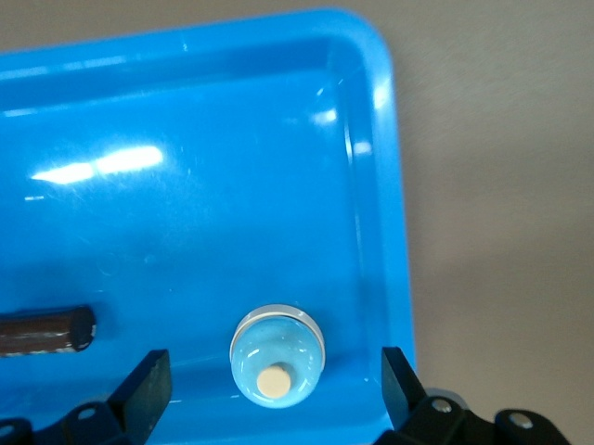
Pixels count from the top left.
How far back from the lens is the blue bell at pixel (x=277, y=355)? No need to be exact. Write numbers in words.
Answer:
Twenty-two centimetres.
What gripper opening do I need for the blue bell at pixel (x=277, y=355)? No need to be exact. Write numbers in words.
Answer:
Six centimetres.
